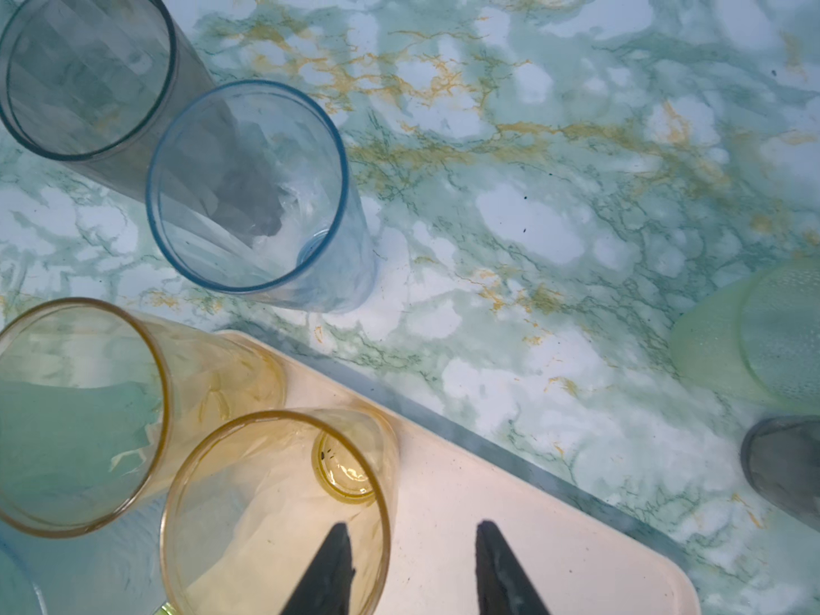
- TCP lateral offset to the tray located at (516, 562) (m): right: 0.024
- the tray located at (516, 562) distance to camera (m): 0.080
